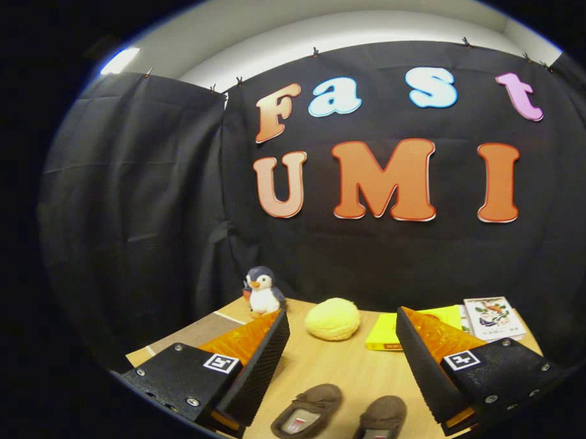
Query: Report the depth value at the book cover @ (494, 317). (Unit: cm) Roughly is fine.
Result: 30 centimeters
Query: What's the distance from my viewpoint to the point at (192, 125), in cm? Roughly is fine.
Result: 102 centimeters
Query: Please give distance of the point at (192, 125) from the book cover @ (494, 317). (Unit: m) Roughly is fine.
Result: 1.63 meters
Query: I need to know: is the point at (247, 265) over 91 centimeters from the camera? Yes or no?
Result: yes
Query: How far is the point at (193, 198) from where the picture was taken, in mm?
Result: 1055 millimeters
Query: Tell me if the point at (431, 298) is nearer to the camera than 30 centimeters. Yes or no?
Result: no
